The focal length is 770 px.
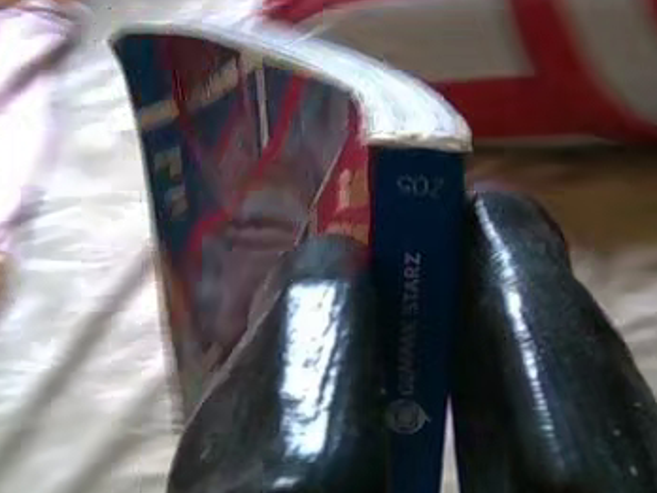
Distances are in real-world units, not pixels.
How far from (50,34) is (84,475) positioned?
0.647m

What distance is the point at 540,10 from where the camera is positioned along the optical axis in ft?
2.029

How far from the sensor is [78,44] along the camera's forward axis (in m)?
1.036

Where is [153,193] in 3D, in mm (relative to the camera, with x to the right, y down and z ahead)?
(-55, -16, 240)

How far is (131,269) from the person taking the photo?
2.225ft

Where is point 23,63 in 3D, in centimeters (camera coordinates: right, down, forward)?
(-35.4, -21.2, 90.4)

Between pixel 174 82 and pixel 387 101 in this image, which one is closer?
pixel 387 101

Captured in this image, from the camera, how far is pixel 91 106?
911 millimetres

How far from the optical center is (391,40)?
0.668 metres

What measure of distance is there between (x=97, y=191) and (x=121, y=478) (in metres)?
0.357

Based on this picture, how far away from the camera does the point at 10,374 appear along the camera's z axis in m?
0.597

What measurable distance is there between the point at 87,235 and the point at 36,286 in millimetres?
73

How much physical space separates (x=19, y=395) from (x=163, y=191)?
41.2cm

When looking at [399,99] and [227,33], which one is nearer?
[399,99]

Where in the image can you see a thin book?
(276, 187)

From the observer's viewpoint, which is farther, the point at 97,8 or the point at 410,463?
the point at 97,8

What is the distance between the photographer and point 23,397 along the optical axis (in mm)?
576

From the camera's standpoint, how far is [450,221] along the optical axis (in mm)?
83
